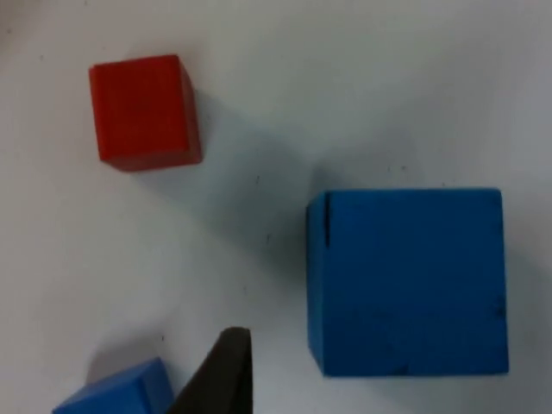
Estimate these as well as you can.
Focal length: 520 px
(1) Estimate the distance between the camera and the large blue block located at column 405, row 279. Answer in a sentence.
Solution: The depth is 14.2cm.
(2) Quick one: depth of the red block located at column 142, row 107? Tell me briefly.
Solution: About 16.7cm.
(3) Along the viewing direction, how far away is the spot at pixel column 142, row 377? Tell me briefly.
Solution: Approximately 16.3cm.
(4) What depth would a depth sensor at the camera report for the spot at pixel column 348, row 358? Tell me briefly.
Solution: 14.0cm or so.
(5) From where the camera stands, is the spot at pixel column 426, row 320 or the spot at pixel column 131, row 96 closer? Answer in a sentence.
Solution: That would be the spot at pixel column 426, row 320.
